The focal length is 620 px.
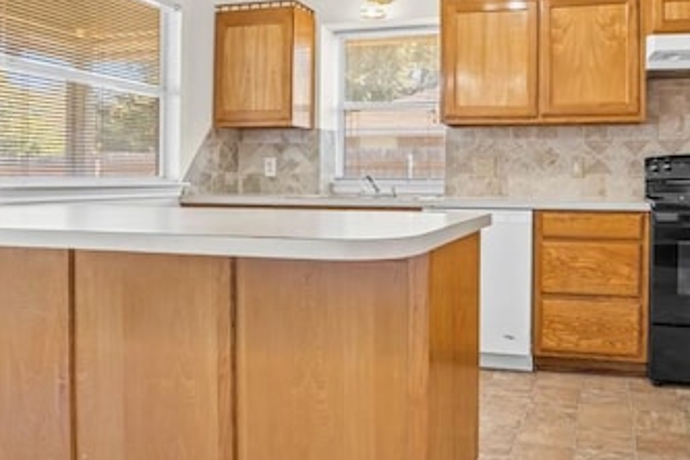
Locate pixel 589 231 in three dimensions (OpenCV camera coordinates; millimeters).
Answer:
(1346, 9, 3228)

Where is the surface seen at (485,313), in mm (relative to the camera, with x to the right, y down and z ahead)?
(813, 473, 3481)

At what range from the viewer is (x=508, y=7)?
358cm

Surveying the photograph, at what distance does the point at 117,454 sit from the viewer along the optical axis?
6.49 feet

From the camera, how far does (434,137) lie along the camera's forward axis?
168 inches

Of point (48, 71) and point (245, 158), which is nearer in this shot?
point (48, 71)

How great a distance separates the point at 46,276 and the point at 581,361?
8.55 ft

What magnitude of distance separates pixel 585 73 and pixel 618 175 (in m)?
0.72

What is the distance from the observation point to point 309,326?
65.5 inches

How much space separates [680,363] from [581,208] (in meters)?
0.95

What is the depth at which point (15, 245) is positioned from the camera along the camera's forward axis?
185cm

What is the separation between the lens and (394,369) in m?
1.57

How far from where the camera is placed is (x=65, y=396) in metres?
2.03

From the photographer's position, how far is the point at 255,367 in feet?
5.74

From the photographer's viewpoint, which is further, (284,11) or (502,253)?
(284,11)

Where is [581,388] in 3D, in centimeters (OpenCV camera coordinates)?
(122, 82, 310)

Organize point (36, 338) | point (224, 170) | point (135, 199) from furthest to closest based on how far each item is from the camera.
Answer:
point (224, 170) > point (135, 199) > point (36, 338)

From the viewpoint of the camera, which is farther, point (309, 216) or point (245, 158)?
point (245, 158)

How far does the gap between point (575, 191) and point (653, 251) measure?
0.85 metres

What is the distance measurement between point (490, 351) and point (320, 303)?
212cm

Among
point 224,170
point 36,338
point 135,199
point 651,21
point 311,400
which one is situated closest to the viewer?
point 311,400

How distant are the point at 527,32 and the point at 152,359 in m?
2.80

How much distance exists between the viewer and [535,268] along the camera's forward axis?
336 cm
